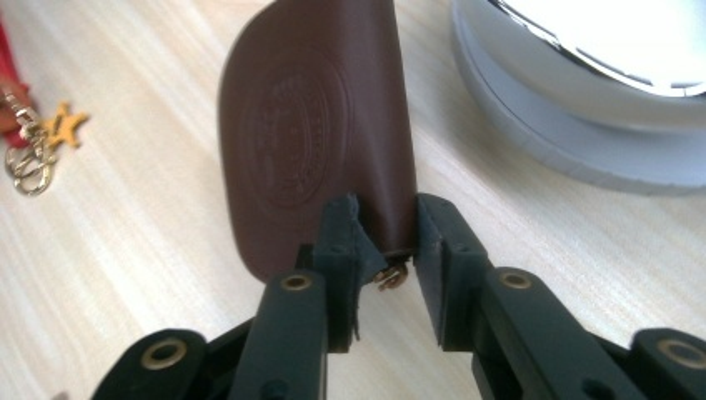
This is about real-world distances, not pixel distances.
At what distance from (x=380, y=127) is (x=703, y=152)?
0.117 meters

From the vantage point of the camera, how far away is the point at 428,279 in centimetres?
8.8

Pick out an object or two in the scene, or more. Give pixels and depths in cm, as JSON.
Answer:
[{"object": "brown pouch", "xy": [322, 125], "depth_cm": 11.7}]

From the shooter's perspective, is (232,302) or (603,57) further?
(232,302)

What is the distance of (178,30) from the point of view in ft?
0.664

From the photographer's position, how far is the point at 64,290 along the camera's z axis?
0.186 metres

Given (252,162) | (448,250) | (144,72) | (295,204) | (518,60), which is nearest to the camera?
(448,250)

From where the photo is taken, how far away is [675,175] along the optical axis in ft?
0.426

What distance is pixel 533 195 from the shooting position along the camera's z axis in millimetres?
150

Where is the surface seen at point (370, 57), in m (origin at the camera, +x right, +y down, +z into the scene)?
(0.005, -0.041, 0.103)

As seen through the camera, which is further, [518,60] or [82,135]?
[82,135]

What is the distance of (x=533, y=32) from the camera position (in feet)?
0.298

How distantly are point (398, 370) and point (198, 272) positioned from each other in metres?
0.102

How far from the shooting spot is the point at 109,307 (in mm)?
179

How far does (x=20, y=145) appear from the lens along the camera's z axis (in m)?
0.206

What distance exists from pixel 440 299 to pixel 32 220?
0.231 m

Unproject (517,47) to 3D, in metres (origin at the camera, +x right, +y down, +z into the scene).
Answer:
(0.047, -0.043, 0.102)
